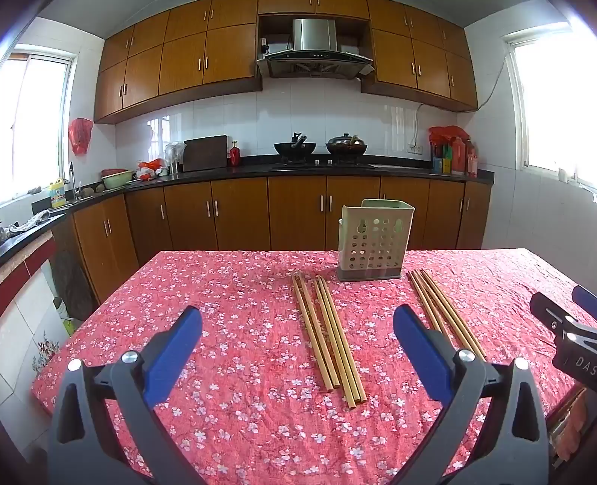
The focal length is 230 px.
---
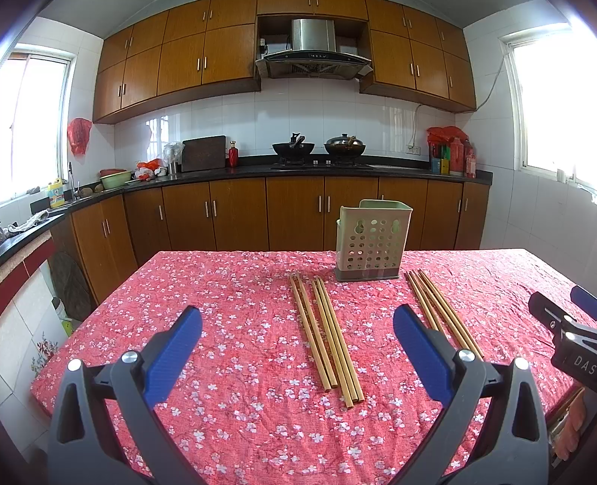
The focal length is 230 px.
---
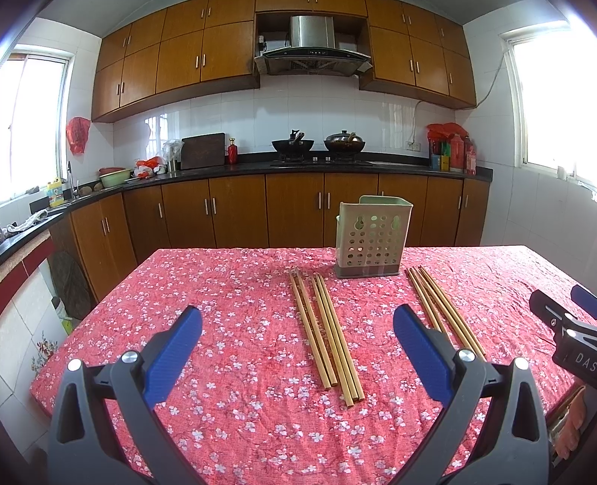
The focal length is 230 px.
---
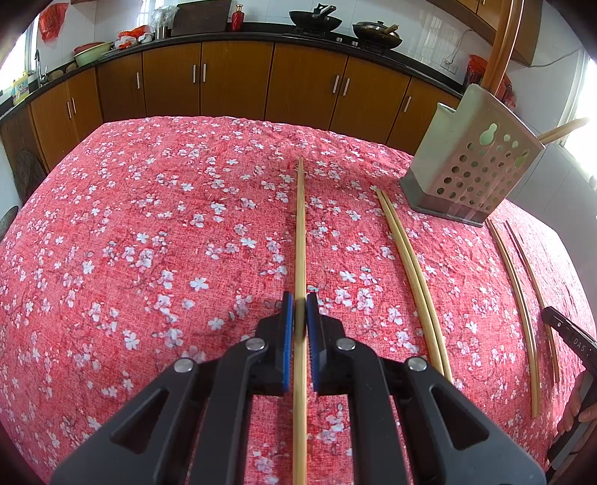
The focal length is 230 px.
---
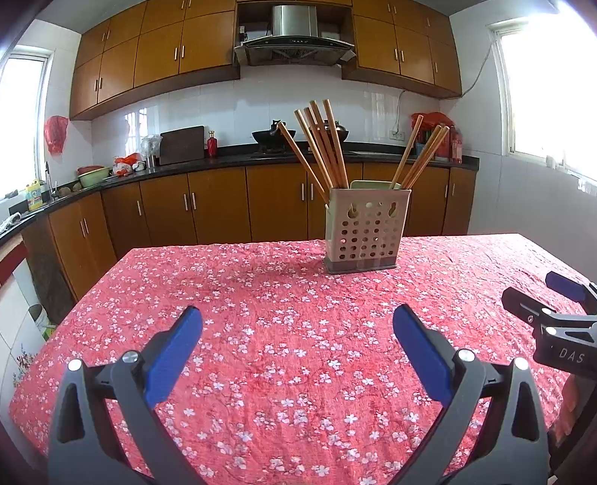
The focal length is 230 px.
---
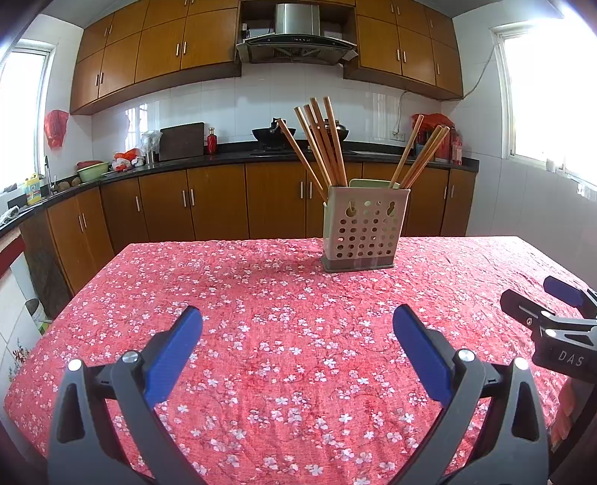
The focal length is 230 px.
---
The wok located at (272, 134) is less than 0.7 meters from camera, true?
No
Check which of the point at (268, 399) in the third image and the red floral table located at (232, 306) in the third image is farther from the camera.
The red floral table located at (232, 306) in the third image
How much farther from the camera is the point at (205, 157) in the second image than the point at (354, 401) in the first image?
1.63 meters
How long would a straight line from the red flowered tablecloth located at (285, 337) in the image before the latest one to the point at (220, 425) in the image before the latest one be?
About 0.13 meters
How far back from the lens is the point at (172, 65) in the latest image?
About 1.13 meters
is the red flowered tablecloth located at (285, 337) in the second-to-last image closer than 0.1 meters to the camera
No
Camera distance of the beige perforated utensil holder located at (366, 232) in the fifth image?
About 0.36 meters
